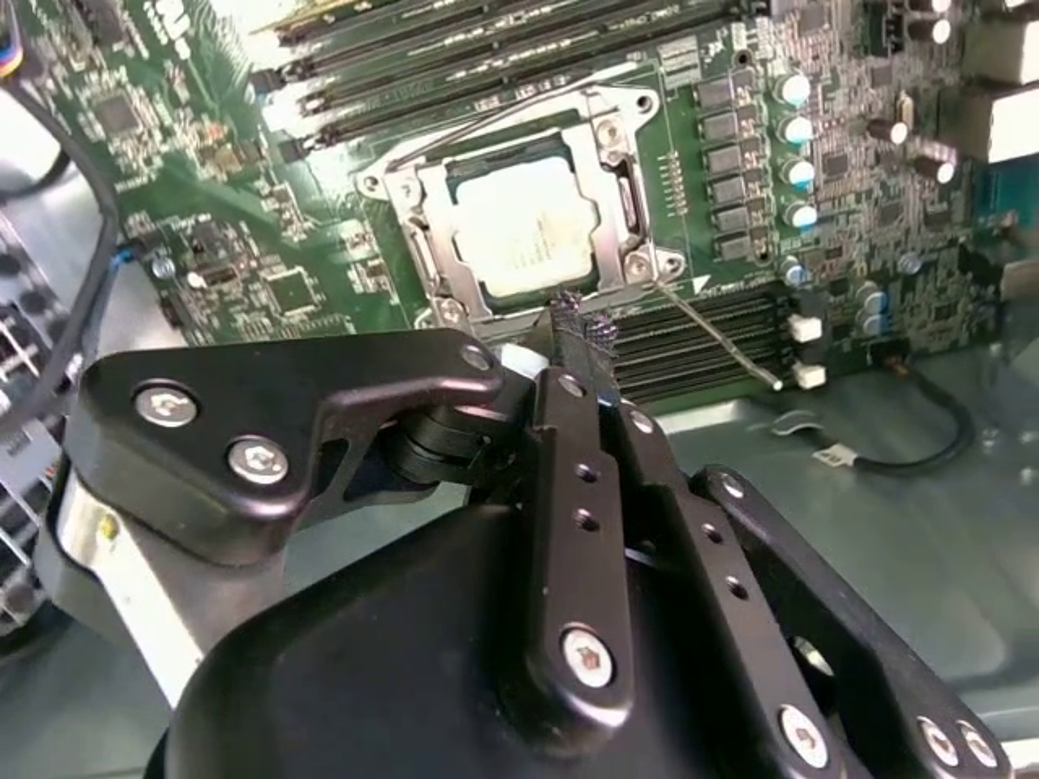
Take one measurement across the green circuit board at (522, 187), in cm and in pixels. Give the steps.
True size ≈ 29.4 cm
Opposite edges: (116, 187), (971, 187)
Apparent size = 971 - 116 = 855 px
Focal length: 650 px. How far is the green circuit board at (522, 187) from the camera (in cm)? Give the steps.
Depth = focal length * true size / apparent size = 650 * 29.4 / 855 = 22.4 cm
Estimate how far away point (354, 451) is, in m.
0.098
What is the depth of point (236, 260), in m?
0.235
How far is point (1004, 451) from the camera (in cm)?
19.6
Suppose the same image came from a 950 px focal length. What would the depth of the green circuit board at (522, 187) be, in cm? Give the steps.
Depth = focal length * true size / apparent size = 950 * 29.4 / 855 = 32.7 cm
